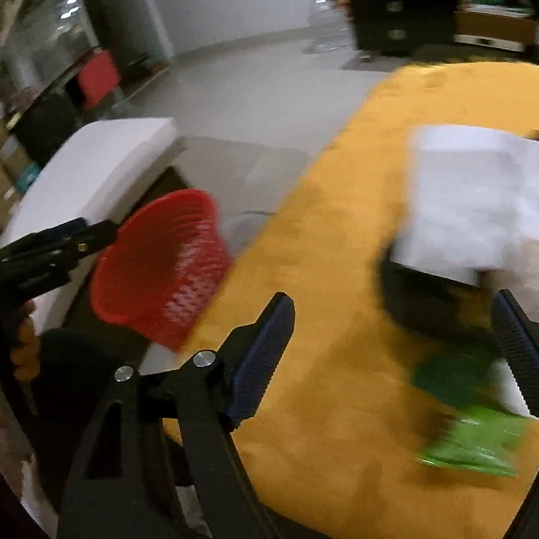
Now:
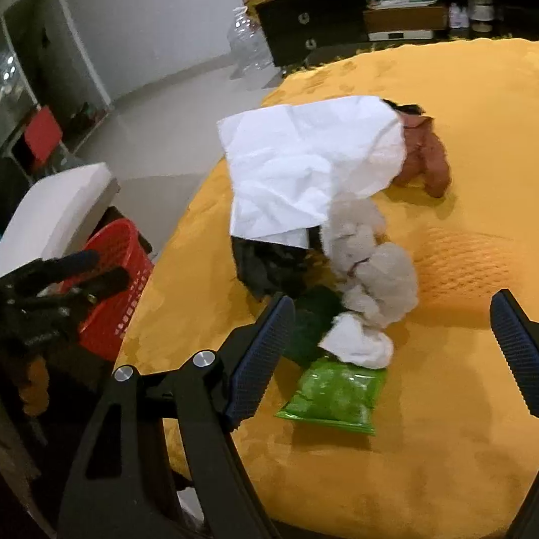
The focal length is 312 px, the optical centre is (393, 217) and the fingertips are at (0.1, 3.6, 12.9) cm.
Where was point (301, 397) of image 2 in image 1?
[453, 444]
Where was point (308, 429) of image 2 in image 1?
[446, 472]
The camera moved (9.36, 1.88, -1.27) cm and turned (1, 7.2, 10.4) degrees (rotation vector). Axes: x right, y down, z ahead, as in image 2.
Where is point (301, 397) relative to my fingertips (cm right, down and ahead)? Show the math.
Match in image 1: (453, 444)
Lens distortion: too large to triangulate
Depth by eye ≈ 15.8 cm
Right of the camera ≈ -5.5 cm
Down from the camera ≈ 10.7 cm
From the fingertips = (right, down, depth) - fingertips = (-5.5, 10.7, 15.8) - (0.1, 3.6, 12.9) = (-5.6, 7.1, 2.9) cm
Between the fingers? no
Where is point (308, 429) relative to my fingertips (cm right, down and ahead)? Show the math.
Match in image 1: (446, 472)
Lens distortion: too large to triangulate
Depth by eye ≈ 16.3 cm
Right of the camera ≈ -5.6 cm
Down from the camera ≈ 13.8 cm
From the fingertips = (right, down, depth) - fingertips = (-5.6, 13.8, 16.3) - (0.1, 3.6, 12.9) = (-5.7, 10.2, 3.4) cm
Between the fingers? no
